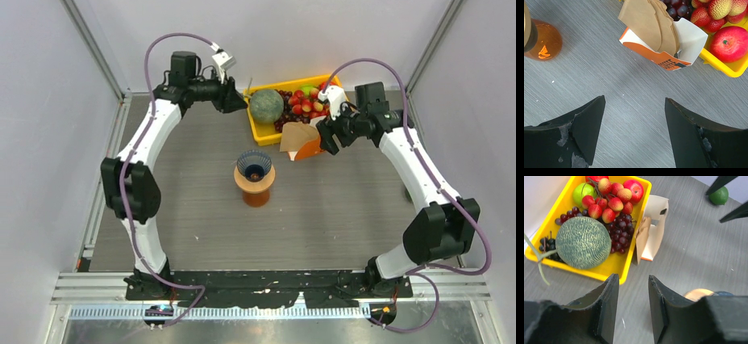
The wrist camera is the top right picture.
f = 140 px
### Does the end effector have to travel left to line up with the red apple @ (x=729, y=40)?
no

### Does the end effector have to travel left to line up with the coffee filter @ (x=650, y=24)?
no

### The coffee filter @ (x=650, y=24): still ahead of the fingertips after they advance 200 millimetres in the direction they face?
no

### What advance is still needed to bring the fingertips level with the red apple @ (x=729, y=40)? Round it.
about 16 centimetres

